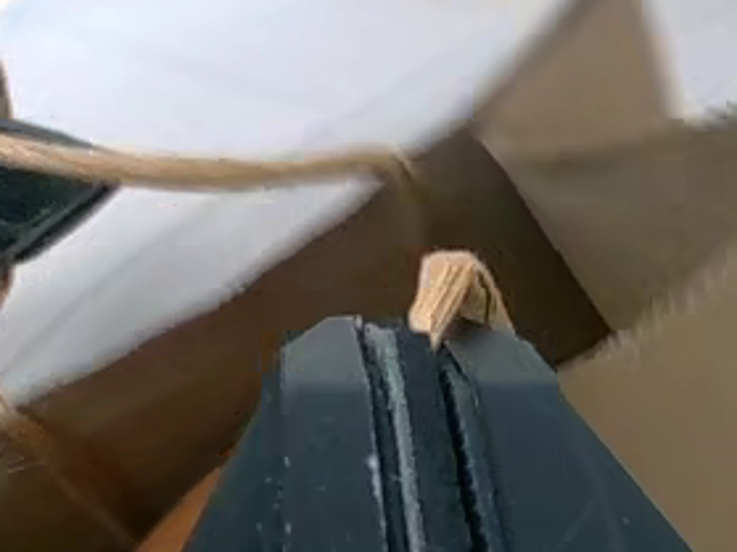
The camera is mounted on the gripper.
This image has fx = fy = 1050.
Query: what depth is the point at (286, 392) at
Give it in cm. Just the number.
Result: 7.6
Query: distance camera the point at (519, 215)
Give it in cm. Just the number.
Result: 20.4
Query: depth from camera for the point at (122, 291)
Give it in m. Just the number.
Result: 0.397
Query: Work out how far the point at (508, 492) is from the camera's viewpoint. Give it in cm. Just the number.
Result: 6.9
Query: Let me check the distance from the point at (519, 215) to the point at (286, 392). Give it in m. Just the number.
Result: 0.134
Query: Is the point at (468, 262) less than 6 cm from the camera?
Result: No
